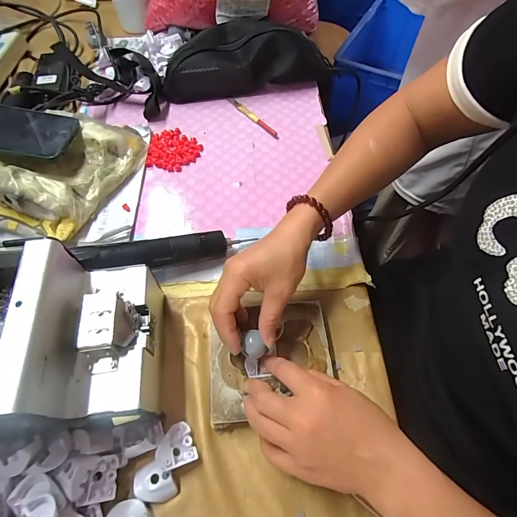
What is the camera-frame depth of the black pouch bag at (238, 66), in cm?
57.4
